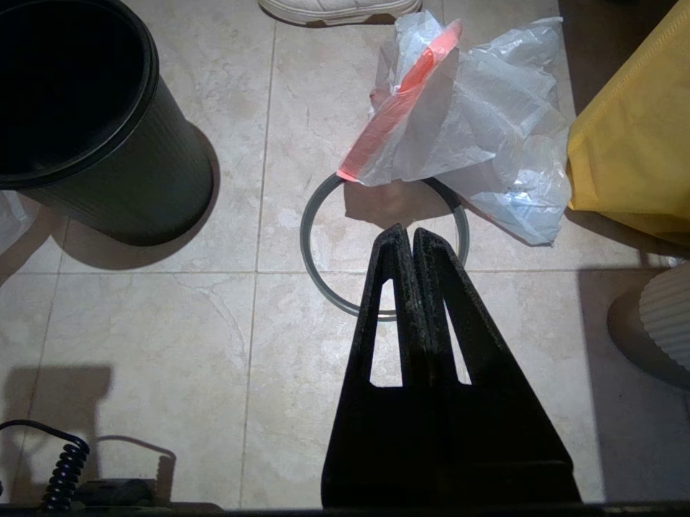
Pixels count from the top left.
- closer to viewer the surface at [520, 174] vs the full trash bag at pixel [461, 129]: The full trash bag at pixel [461, 129]
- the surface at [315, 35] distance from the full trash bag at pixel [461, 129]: 428 mm
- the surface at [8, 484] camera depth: 654 mm
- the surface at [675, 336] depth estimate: 506 mm
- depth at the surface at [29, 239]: 756 mm
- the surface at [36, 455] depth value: 662 mm
